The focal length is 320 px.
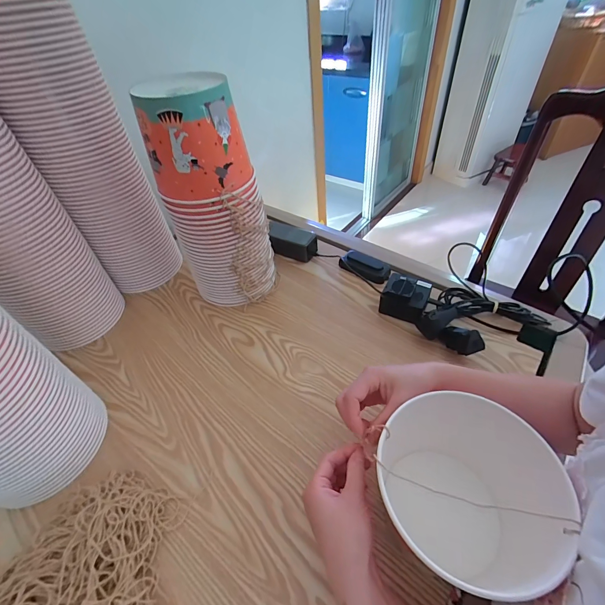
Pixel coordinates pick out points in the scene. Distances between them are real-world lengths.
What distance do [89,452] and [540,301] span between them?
4.086ft

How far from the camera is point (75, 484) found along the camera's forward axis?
0.432 m

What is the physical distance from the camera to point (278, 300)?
64.5cm

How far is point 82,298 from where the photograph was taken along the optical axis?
57.4 centimetres

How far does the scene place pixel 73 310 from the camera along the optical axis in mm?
571

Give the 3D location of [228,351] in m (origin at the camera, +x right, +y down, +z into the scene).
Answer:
(-0.130, 0.086, 0.567)

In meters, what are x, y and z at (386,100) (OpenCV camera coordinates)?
(0.441, -1.059, 1.673)

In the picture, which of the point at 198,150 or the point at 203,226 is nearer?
the point at 198,150

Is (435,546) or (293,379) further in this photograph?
(293,379)

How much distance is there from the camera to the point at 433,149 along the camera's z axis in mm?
2496

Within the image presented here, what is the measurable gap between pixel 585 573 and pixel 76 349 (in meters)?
0.724

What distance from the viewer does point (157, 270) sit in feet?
2.269

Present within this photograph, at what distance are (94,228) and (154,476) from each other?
439 millimetres

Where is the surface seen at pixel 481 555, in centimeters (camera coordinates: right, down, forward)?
(19.3, 27.2, 34.8)

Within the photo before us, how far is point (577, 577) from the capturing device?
24.1 centimetres

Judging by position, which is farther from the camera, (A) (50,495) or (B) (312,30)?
(B) (312,30)

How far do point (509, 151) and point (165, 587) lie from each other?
2934 millimetres

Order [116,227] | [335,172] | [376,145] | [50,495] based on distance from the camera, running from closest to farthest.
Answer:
[50,495] → [116,227] → [376,145] → [335,172]

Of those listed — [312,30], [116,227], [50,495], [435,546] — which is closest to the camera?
[435,546]

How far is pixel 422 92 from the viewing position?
206.2 centimetres

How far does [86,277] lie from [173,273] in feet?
0.572

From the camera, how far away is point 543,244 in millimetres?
976

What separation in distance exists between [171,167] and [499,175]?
8.823 ft
